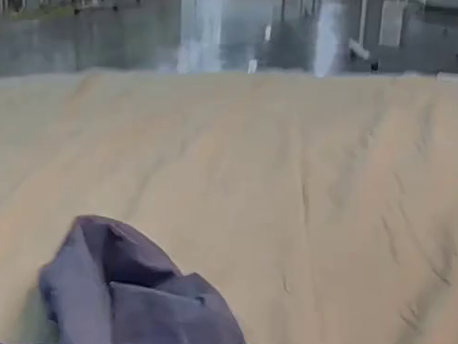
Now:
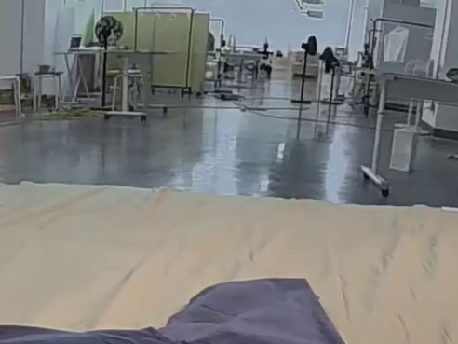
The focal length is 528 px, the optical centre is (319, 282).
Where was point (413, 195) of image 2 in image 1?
[404, 66]
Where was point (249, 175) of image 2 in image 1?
[235, 57]
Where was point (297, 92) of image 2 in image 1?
out of view
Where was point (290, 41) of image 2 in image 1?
out of view
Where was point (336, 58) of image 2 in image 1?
out of view
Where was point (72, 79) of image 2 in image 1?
out of view
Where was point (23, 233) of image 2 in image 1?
out of view
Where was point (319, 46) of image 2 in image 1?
out of view
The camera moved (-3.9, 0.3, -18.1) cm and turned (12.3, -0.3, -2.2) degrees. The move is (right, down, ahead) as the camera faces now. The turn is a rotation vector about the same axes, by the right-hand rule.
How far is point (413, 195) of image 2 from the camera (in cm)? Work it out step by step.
In image 1: (404, 66)
Lens distortion: too large to triangulate
Depth by eye ≈ 321.9 cm
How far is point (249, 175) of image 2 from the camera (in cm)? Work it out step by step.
In image 1: (235, 57)
Lens distortion: too large to triangulate
Depth by eye ≈ 337.8 cm
